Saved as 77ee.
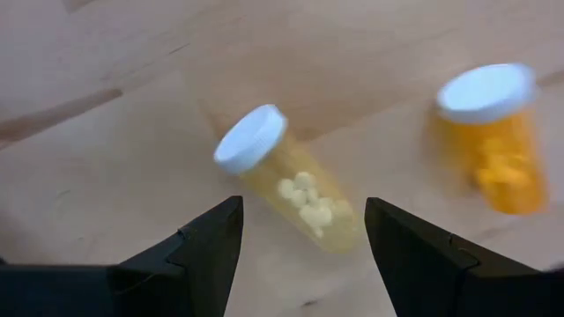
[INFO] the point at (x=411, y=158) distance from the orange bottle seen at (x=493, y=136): 32 mm
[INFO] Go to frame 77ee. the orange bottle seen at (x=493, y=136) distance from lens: 113 mm
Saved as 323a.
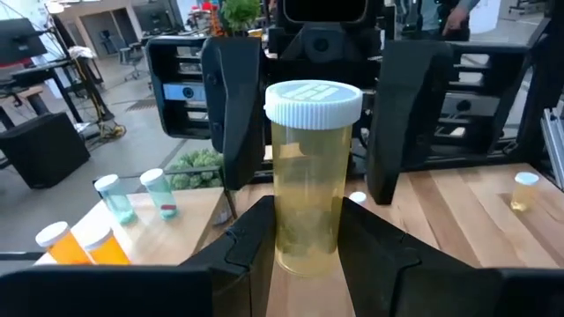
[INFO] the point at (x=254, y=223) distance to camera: 80 mm
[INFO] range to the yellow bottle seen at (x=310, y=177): 83 mm
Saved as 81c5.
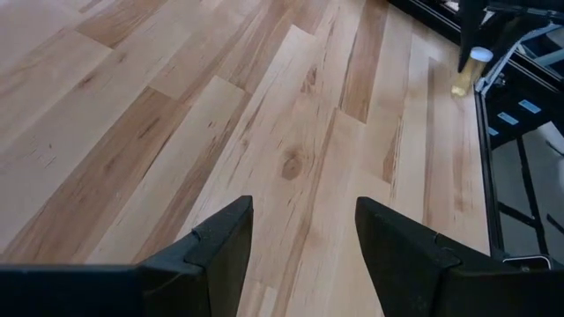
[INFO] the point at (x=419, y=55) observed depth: 458 mm
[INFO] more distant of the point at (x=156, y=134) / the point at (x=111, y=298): the point at (x=156, y=134)
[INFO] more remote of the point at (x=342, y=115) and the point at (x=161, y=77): the point at (x=342, y=115)
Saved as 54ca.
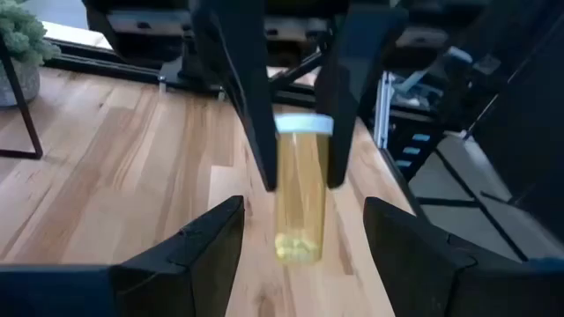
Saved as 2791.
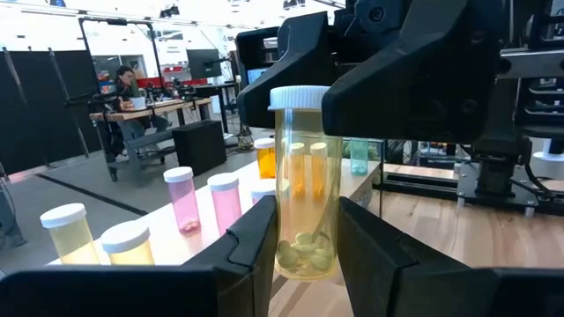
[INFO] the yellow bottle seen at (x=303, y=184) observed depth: 93 mm
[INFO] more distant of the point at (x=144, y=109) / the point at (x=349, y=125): the point at (x=144, y=109)
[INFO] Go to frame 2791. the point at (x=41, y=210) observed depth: 2835 mm
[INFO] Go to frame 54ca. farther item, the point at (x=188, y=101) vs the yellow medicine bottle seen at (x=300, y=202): the point at (x=188, y=101)
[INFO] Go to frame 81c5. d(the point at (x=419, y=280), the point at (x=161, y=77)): 270 mm
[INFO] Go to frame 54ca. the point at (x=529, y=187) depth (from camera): 1938 mm
